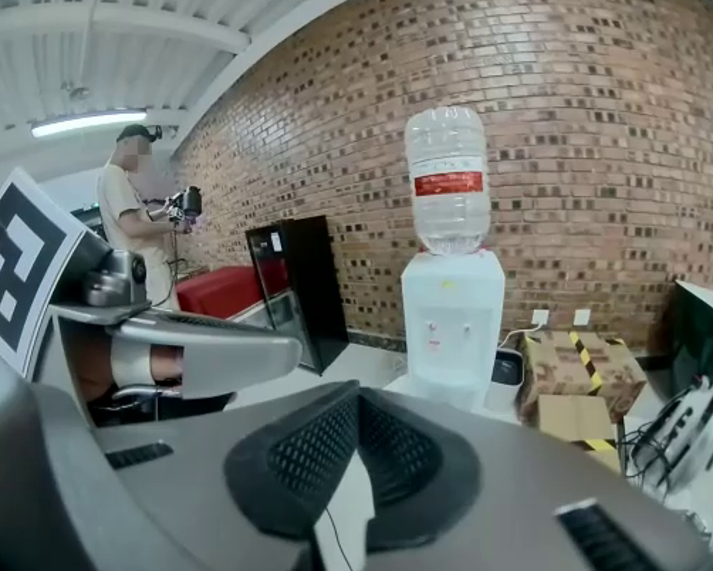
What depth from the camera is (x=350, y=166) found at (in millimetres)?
1140

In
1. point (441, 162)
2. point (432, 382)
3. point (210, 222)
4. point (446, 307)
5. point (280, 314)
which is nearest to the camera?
point (441, 162)

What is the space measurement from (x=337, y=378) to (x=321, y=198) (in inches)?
46.46

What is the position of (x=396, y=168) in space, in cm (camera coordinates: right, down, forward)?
(21.3, -61.4, 102.1)

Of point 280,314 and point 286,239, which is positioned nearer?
point 286,239

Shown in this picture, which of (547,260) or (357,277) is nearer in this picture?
(547,260)

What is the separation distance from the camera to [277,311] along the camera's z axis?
53.95 inches

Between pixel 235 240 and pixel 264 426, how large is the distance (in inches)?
93.71

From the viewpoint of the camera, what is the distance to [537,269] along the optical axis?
2.836 ft

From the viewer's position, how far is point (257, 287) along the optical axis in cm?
139.0

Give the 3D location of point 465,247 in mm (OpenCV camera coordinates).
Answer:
(325, -111, 593)

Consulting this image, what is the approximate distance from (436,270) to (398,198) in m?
0.662

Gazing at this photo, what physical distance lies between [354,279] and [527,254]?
3.376ft

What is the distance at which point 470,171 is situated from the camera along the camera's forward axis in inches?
18.57

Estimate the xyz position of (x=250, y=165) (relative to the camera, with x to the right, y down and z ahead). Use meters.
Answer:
(-0.886, -0.992, 1.527)

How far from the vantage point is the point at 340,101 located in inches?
39.00

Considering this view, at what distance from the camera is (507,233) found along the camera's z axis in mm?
883

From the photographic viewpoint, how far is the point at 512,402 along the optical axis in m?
0.833

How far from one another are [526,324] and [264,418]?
1.339 meters

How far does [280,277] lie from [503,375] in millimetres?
1315

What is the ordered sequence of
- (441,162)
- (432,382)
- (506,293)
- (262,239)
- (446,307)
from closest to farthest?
1. (441,162)
2. (446,307)
3. (432,382)
4. (506,293)
5. (262,239)

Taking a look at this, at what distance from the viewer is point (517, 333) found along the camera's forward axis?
3.324ft
